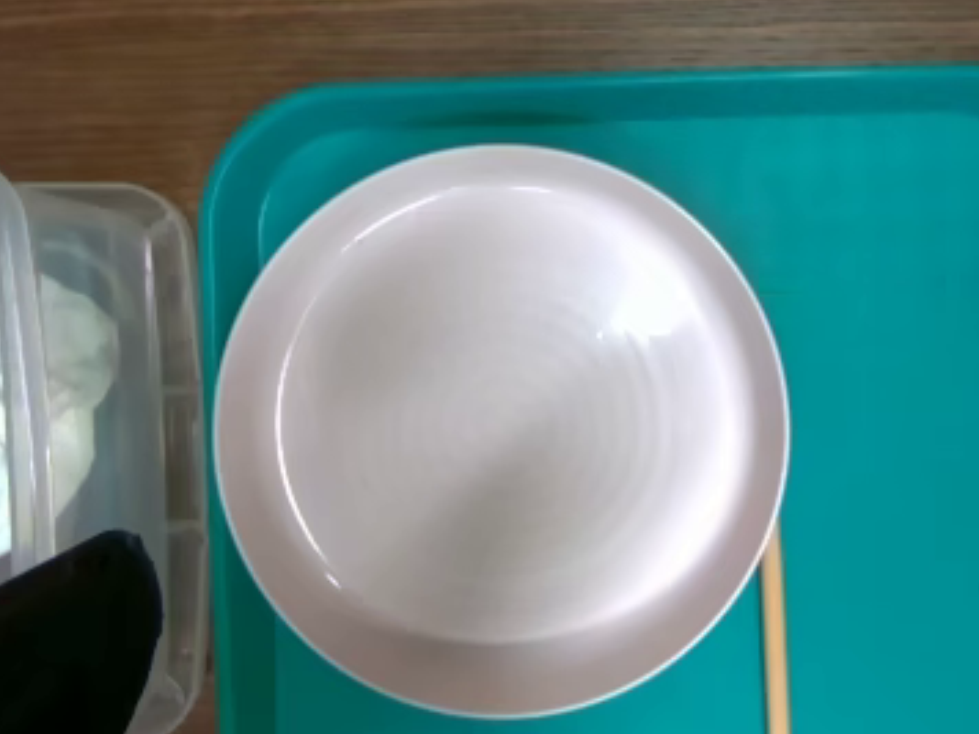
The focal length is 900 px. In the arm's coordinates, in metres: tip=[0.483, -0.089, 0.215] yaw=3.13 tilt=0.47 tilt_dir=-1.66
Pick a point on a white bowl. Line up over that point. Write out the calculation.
White bowl: at (507, 419)
Where the gripper would land: (560, 373)
Gap right in the picture ≈ -0.018 m
Gap up in the picture ≈ -0.016 m
Picture right, in the arm's axes = (cos(yaw), sin(yaw)) = (cos(3.13), sin(3.13)) = (-1.000, 0.012)
Picture up, in the arm's axes = (-sin(yaw), cos(yaw)) = (-0.012, -1.000)
Move = gap right × picture right + gap up × picture up = -0.018 × (-1.000, 0.012) + (-0.016) × (-0.012, -1.000) = (0.018, 0.016) m
New position = tip + move = (0.483, -0.089) + (0.018, 0.016) = (0.501, -0.073) m
Distance to move = √(0.018² + 0.016²) = 0.024 m
Lined up to begin with (within 0.02 m)? 0.024 ≥ 0.02, so no
